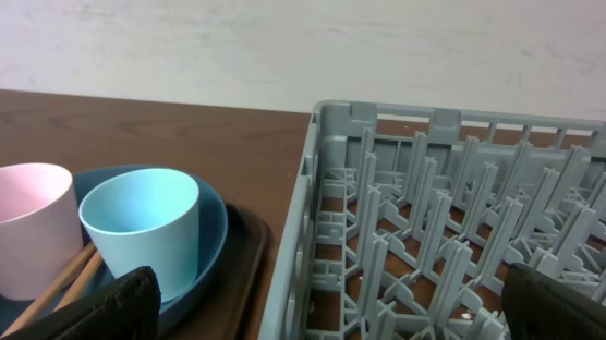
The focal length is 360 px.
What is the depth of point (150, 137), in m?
0.510
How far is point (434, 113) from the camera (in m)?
0.394
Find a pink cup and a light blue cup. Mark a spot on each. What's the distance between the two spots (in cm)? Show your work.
Pink cup: at (28, 228), depth ~ 22.7 cm
Light blue cup: at (137, 210), depth ~ 27.8 cm
Offset in the image plane ~ 4.5 cm
Depth offset = 27.8 - 22.7 = 5.1 cm
Straight-line distance = sqrt(offset in the image plane**2 + depth offset**2) = sqrt(4.5**2 + 5.1**2) = 6.8 cm
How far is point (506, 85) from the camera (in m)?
0.573
